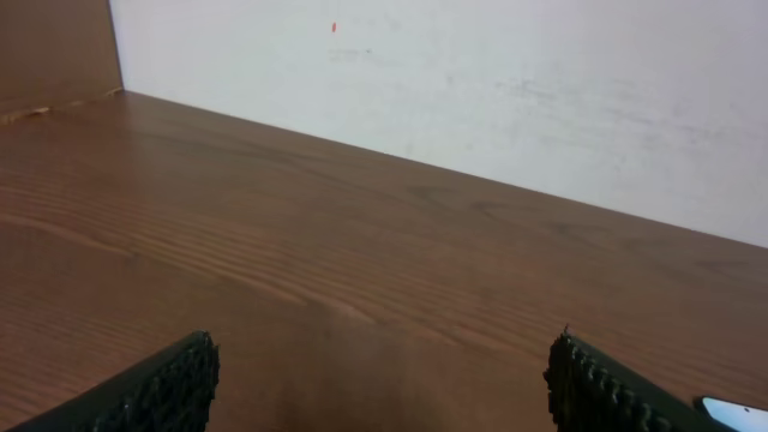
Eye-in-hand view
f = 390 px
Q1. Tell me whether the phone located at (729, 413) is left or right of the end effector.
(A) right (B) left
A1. A

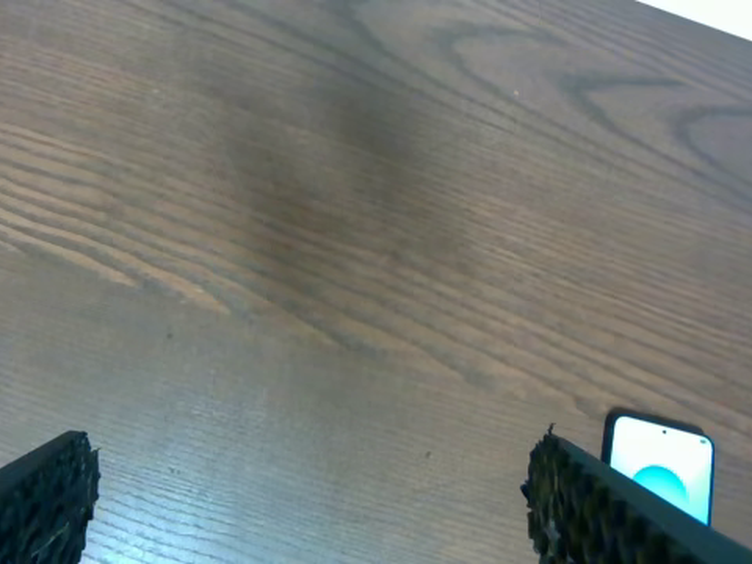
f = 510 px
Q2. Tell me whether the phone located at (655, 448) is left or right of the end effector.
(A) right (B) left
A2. A

